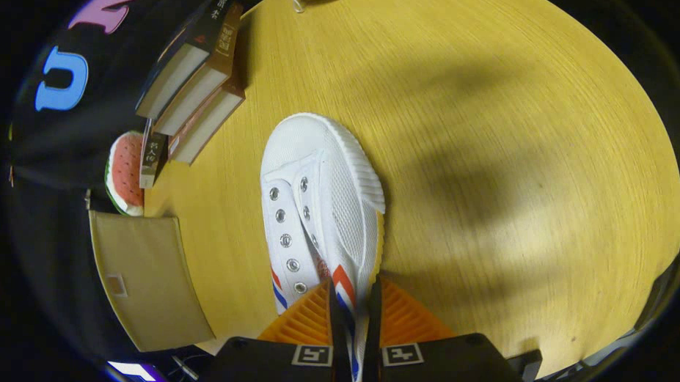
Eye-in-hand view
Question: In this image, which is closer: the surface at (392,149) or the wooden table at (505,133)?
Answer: The wooden table at (505,133)

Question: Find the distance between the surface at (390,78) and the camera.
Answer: Approx. 17.3 cm

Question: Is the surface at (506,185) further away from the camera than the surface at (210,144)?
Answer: No

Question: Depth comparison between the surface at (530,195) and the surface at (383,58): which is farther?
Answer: The surface at (383,58)

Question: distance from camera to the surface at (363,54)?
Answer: Approx. 19.0 cm

